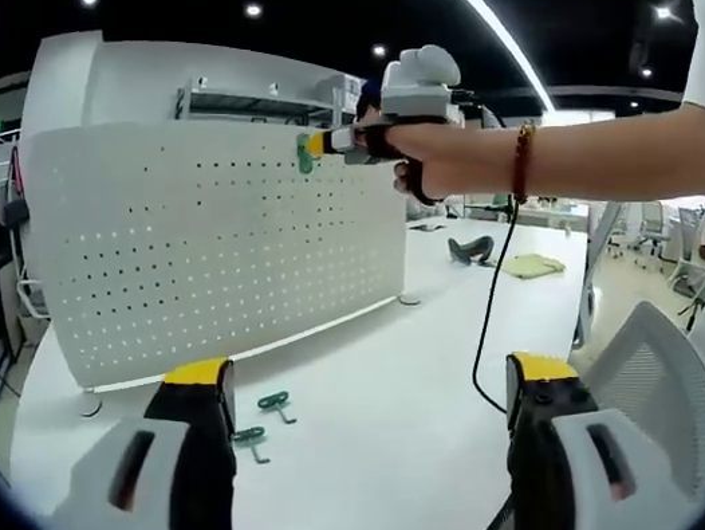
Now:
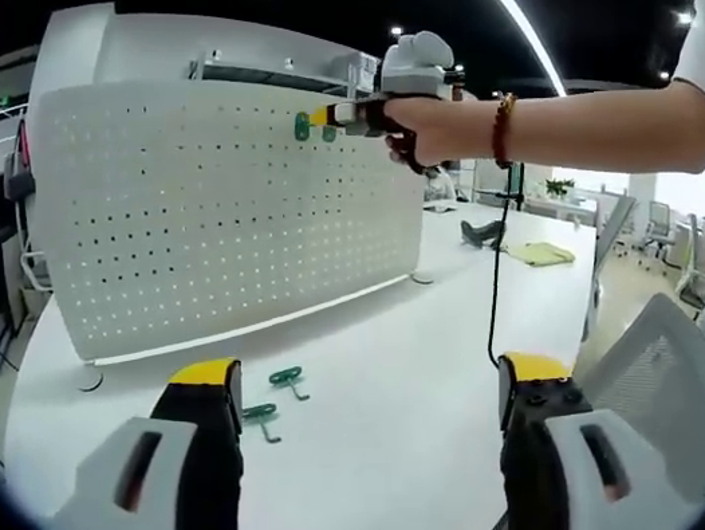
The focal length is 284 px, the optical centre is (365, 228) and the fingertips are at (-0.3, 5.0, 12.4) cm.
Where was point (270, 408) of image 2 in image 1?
[259, 431]
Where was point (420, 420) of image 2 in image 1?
[407, 438]
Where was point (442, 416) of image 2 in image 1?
[430, 433]
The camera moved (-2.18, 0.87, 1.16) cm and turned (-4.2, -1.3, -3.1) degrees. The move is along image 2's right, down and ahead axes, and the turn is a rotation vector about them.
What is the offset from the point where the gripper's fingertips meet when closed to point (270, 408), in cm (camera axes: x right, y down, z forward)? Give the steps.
Same point in image 1: (259, 431)
Lens distortion: too large to triangulate
Depth by eye ≈ 24.9 cm
Right of the camera ≈ -10.2 cm
Down from the camera ≈ 19.4 cm
Offset = (right, down, depth) - fingertips = (-10.2, 19.4, 24.9) - (-0.3, 5.0, 12.4) = (-9.9, 14.4, 12.5) cm
Is that point where the fingertips would close? no
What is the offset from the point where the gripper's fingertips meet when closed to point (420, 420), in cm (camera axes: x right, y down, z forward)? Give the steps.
Same point in image 1: (407, 438)
Lens distortion: too large to triangulate
Depth by eye ≈ 25.8 cm
Right of the camera ≈ 6.1 cm
Down from the camera ≈ 21.3 cm
Offset = (right, down, depth) - fingertips = (6.1, 21.3, 25.8) - (-0.3, 5.0, 12.4) = (6.4, 16.3, 13.4) cm
Is that point where the fingertips would close? no
